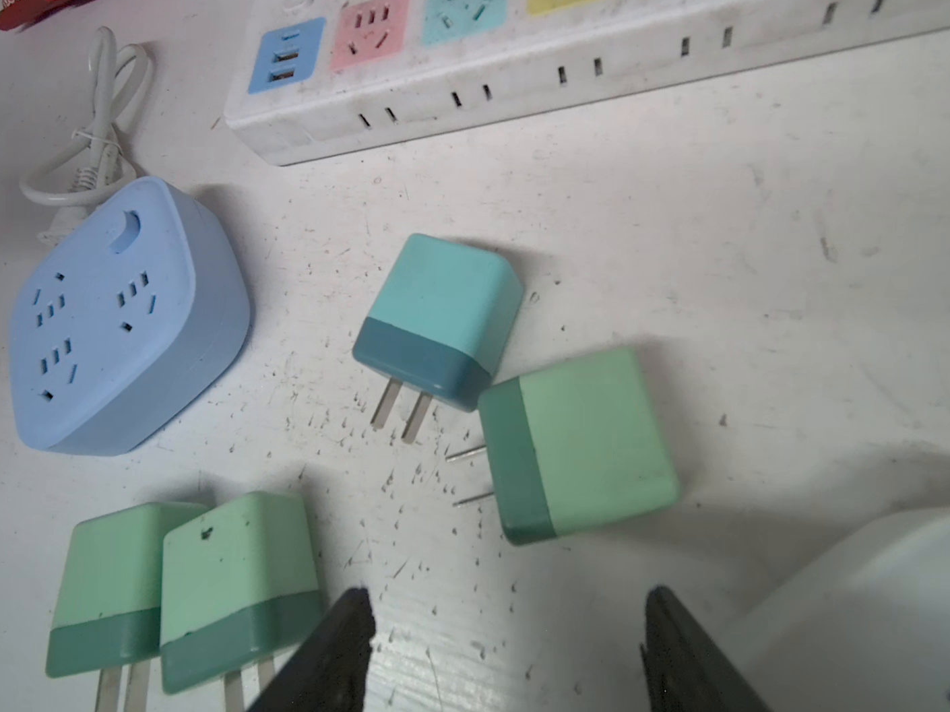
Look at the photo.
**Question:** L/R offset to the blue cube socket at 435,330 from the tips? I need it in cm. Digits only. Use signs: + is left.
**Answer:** +2.0

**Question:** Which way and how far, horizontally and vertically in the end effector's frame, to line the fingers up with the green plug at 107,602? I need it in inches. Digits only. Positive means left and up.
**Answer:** [+5.0, -1.8]

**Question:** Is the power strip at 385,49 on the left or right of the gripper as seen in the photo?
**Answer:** left

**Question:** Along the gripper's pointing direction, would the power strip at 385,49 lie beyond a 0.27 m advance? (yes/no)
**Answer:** No

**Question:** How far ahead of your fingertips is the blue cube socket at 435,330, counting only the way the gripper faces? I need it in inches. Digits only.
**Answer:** 2.6

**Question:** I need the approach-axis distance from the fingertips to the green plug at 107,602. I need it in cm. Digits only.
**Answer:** 3.6

